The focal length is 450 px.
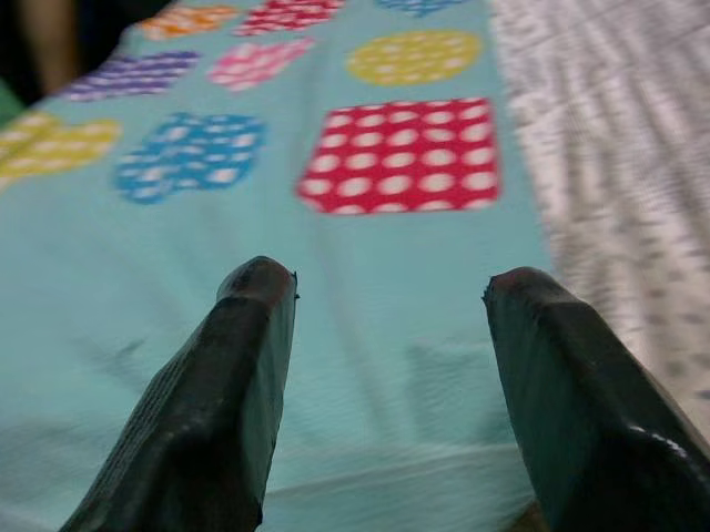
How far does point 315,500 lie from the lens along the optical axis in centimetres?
17.6

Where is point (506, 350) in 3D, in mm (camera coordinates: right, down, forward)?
(31, 18, 92)

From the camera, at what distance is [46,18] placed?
0.890 metres

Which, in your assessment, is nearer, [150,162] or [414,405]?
[414,405]

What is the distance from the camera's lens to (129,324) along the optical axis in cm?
23.9

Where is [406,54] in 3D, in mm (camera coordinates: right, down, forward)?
(53, -212, 457)

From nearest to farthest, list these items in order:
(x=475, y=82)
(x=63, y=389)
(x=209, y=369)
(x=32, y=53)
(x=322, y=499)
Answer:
(x=209, y=369), (x=322, y=499), (x=63, y=389), (x=475, y=82), (x=32, y=53)

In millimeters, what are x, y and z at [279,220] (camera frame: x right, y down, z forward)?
(-49, -29, 292)

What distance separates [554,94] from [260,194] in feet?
0.839

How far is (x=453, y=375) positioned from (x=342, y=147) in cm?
20.7

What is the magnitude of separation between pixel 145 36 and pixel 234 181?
0.420 m

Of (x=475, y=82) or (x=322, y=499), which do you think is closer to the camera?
(x=322, y=499)

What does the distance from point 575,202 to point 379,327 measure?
152 millimetres

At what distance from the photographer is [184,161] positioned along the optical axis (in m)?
0.364

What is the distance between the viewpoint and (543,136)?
33.2 cm

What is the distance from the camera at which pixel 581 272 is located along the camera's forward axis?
24.0 cm

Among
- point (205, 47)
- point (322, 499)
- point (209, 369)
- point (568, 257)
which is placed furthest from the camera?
point (205, 47)

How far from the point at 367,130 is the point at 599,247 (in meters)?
0.193

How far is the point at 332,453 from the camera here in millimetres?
184

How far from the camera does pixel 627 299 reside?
0.224 m

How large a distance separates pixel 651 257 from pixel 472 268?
0.315 feet

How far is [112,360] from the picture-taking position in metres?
0.222

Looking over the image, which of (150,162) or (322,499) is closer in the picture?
(322,499)
